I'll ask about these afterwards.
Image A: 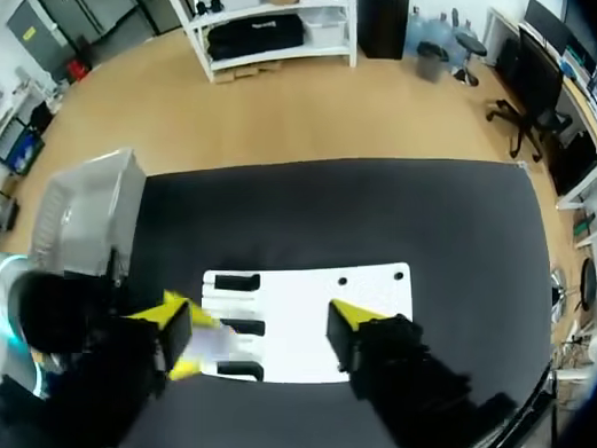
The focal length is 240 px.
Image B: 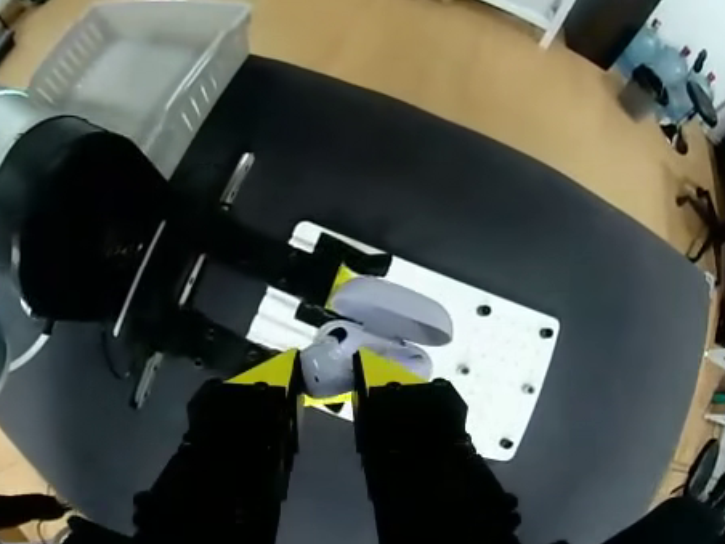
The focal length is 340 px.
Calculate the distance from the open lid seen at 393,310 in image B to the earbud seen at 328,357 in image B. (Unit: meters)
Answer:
0.029 m or so.
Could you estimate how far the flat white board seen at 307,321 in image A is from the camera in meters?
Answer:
The depth is 0.306 m.
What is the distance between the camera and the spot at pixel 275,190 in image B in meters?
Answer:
About 0.335 m.
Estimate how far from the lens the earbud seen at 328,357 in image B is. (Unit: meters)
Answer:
I'd say 0.113 m.
